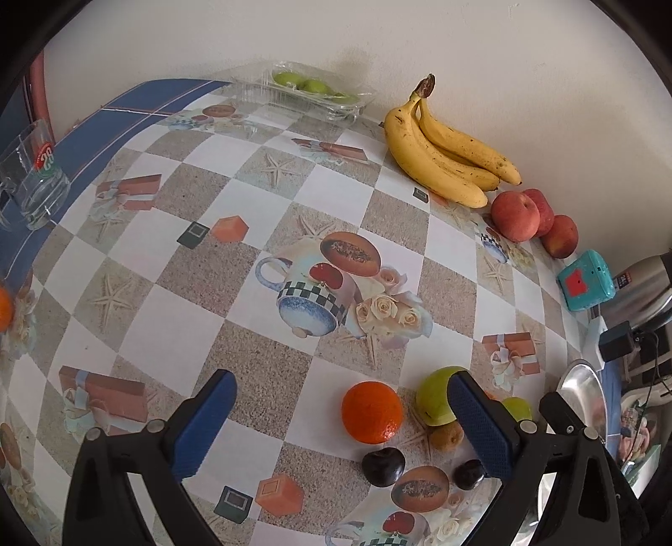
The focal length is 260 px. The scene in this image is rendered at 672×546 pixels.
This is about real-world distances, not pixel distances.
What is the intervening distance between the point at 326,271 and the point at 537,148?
1.385ft

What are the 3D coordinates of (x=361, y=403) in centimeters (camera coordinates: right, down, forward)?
(1.2, 6.1, 13.7)

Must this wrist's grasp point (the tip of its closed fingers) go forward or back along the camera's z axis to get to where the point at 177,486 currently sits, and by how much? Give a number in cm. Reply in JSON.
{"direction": "back", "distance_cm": 9.0}

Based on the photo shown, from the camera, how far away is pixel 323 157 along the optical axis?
260 mm

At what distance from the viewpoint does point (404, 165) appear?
0.909ft

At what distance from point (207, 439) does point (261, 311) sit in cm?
11.0

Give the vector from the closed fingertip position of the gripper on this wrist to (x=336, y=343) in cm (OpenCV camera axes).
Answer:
(-0.3, -0.1, 5.0)

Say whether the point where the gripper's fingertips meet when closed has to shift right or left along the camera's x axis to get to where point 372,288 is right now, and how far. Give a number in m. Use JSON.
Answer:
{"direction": "right", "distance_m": 0.026}

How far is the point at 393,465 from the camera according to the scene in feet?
0.434

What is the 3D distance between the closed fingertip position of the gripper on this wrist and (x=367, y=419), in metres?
0.038

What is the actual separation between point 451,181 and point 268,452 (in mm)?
324

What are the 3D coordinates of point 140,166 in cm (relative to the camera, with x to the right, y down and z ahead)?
(-21.8, -14.2, 19.2)

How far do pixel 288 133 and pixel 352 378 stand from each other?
286 mm

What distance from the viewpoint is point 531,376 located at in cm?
21.7

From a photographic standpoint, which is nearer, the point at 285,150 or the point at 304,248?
the point at 304,248

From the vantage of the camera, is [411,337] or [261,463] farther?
[411,337]

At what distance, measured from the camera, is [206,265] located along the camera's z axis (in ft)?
0.581

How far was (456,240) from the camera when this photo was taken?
10.19 inches

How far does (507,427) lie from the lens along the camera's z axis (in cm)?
6.5

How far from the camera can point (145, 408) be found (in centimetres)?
12.2

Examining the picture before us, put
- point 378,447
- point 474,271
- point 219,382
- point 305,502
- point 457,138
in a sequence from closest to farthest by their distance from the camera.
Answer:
point 219,382, point 305,502, point 378,447, point 474,271, point 457,138

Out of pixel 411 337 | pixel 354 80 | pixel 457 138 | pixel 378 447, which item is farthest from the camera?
pixel 354 80

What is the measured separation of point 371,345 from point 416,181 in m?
0.221

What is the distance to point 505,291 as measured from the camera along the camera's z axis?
0.830 ft

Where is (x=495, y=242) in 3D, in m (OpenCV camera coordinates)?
(0.200, -0.069, 0.286)

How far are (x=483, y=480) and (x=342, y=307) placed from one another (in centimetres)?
20.1

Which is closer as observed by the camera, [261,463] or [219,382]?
[219,382]
